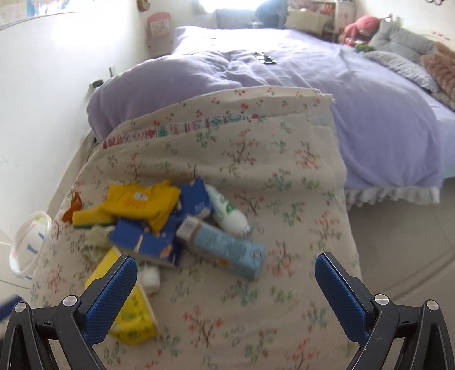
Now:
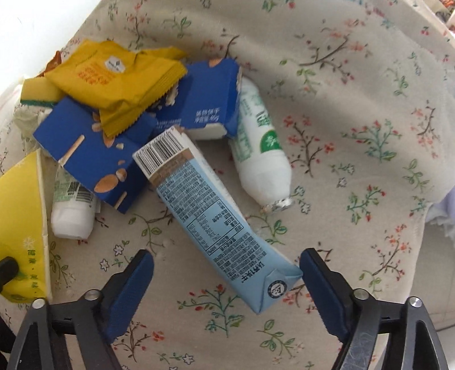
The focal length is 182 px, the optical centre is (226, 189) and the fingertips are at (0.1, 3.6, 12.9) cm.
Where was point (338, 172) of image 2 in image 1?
[271, 207]
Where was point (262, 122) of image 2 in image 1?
[223, 201]
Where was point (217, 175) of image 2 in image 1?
[215, 227]
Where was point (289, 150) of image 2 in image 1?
[242, 208]
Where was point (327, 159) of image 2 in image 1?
[263, 204]
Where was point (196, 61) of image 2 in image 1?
[182, 185]
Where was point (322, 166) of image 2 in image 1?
[262, 208]
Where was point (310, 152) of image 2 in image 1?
[252, 205]
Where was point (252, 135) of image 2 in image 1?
[221, 208]
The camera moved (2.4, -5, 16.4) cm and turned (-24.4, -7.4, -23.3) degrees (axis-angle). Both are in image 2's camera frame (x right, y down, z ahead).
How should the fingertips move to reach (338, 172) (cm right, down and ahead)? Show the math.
Match in image 1: (271, 207)
Lens distortion: too large to triangulate
Depth ≈ 15.4 cm
Right of the camera ≈ 11.0 cm
Down from the camera ≈ -1.6 cm
From the fingertips = (right, down, depth) - fingertips = (11.0, -1.6, 15.4) - (0.1, 3.6, 12.9) = (10.9, -5.2, 2.5) cm
Between the fingers? no
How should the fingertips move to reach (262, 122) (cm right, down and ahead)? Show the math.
Match in image 1: (223, 201)
Lens distortion: small
With the camera's turn undone = (223, 201) rotated by (24.4, 7.4, 23.3) degrees = (259, 125)
Parallax in x = 259 - 262 = -3 px, too small to triangulate
Depth ≈ 13.8 cm
Right of the camera ≈ 2.9 cm
Down from the camera ≈ -5.4 cm
From the fingertips = (right, down, depth) - fingertips = (2.9, -5.4, 13.8) - (0.1, 3.6, 12.9) = (2.8, -9.0, 0.9) cm
Between the fingers? no
